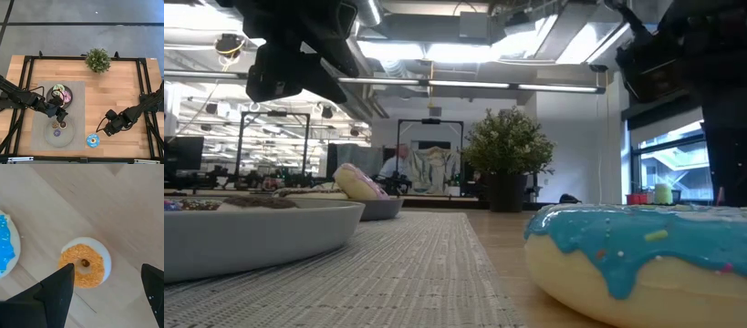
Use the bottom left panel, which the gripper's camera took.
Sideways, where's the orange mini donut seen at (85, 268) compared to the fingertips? 0.9 inches left.
